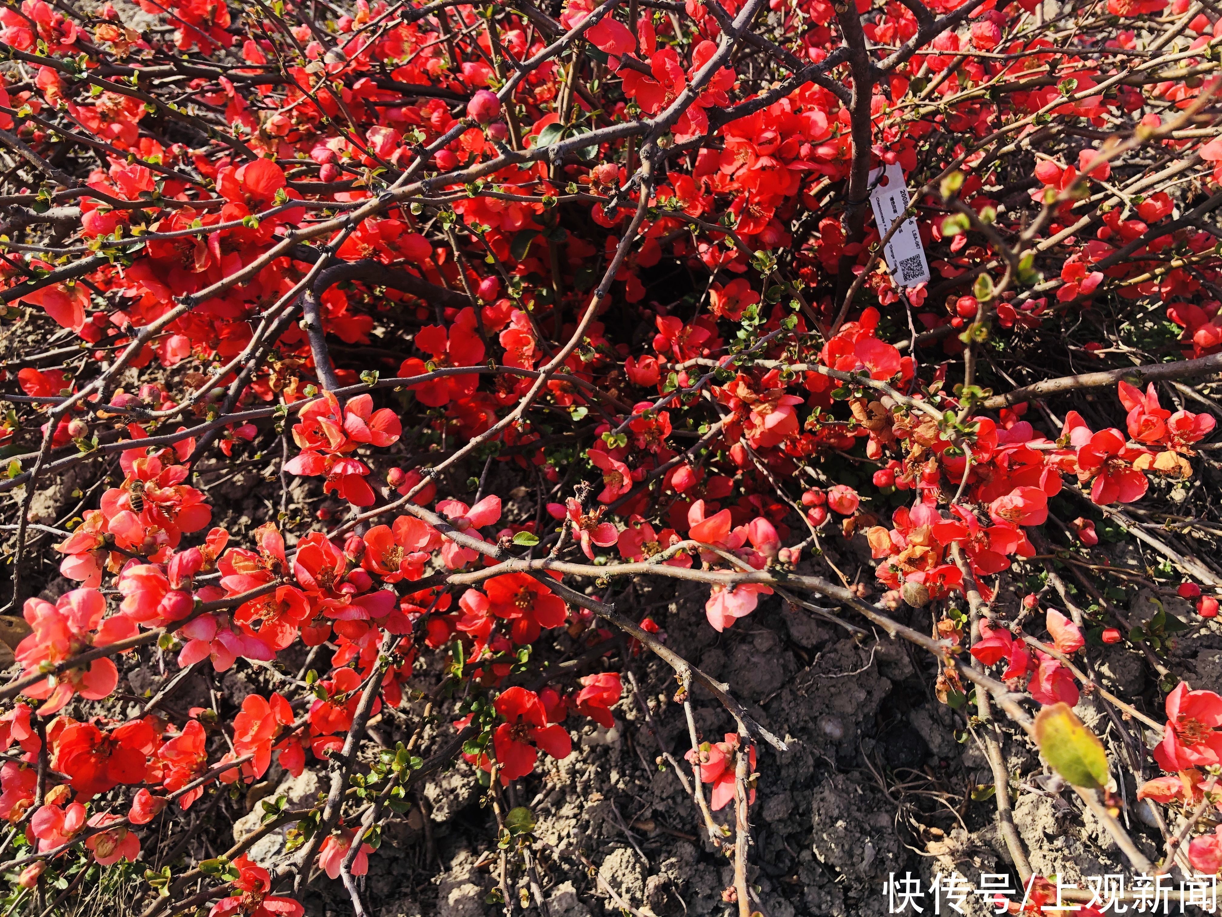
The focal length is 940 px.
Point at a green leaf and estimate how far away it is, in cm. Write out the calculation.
Pixel: (1071, 747)
Edge pixels: (1043, 709), (1101, 786)
Size in pixels = √((1101 − 1043)² + (786 − 709)²) = 96 px
Real size ≈ 2.6 cm
Depth = focal length × real size / size in pixels = 940 × 2.6 / 96 = 25.5 cm
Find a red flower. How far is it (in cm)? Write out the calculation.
Pixel: (67, 643)
Edge pixels: (54, 712), (80, 589)
Size in pixels = √((80 − 54)² + (712 − 589)²) = 126 px
Real size ≈ 4.5 cm
Depth = focal length × real size / size in pixels = 940 × 4.5 / 126 = 33.6 cm
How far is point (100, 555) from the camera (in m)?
0.413
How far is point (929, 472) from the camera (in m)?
0.452
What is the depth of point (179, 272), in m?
0.454
